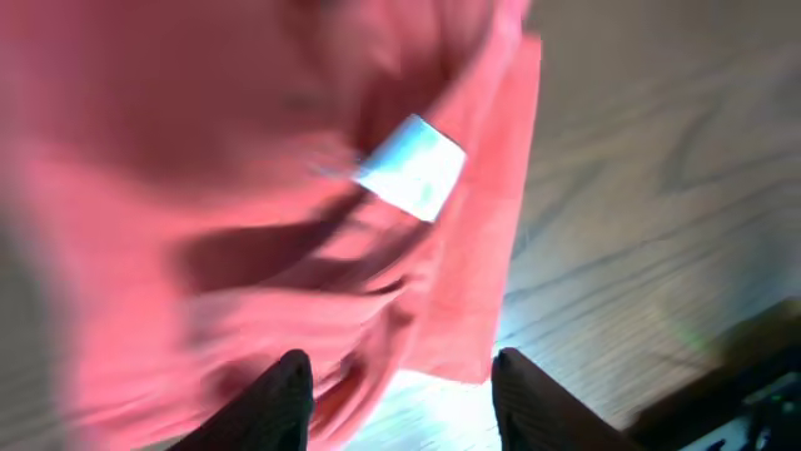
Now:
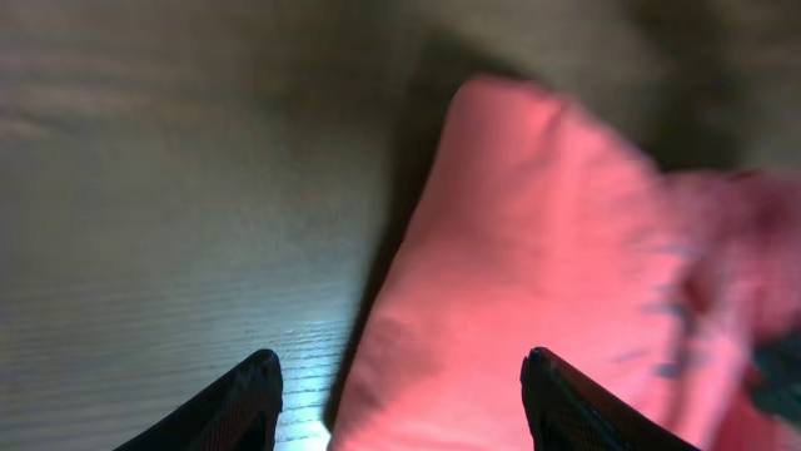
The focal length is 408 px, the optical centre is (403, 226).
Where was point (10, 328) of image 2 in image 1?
out of view
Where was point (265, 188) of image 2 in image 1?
out of view
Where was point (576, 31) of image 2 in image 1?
out of view
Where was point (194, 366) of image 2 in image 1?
out of view
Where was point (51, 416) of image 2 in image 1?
out of view
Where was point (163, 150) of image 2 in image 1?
out of view
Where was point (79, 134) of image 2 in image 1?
out of view
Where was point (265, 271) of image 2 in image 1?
out of view
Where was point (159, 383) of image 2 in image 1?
out of view
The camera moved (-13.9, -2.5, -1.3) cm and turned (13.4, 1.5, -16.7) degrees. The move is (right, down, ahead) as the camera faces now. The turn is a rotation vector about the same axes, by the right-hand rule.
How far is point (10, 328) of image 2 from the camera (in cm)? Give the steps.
In image 1: out of view, so can't triangulate
Depth ≈ 18.2 cm
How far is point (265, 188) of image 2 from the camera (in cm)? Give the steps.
In image 1: out of view, so can't triangulate
Depth ≈ 20.0 cm
